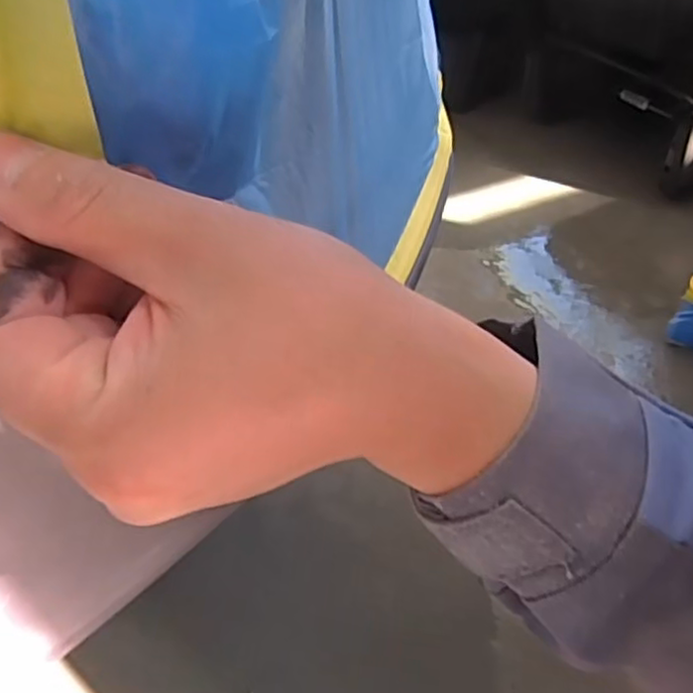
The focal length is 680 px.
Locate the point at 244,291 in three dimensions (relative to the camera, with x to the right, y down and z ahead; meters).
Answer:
(-0.022, -0.012, 0.153)

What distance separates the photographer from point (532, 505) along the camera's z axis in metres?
0.195

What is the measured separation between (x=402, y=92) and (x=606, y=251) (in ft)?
2.584

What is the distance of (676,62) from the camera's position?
1.008m

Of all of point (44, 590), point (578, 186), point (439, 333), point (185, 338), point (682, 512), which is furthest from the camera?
point (578, 186)

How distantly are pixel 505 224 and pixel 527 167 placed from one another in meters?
0.197

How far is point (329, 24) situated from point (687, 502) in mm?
218

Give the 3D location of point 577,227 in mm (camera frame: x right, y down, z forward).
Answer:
(398, -204, 1123)

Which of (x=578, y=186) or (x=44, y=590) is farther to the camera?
(x=578, y=186)

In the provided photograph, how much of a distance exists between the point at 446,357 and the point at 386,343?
2.0 cm

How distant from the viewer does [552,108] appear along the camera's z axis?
4.522ft

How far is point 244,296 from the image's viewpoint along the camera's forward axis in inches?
6.03

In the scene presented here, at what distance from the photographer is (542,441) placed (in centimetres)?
18.9

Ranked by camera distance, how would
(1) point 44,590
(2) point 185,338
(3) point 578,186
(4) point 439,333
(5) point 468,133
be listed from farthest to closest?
(5) point 468,133 → (3) point 578,186 → (1) point 44,590 → (4) point 439,333 → (2) point 185,338

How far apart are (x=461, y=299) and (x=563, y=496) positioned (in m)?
0.895

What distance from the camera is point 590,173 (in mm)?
1223

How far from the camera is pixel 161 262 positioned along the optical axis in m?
0.156

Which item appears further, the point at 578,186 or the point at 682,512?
the point at 578,186

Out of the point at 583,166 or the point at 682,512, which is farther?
the point at 583,166

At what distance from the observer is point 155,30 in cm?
15.3

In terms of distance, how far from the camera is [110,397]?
0.479 feet

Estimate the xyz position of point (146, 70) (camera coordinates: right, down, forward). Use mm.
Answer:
(-46, -64, 158)

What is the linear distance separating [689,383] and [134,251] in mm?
833
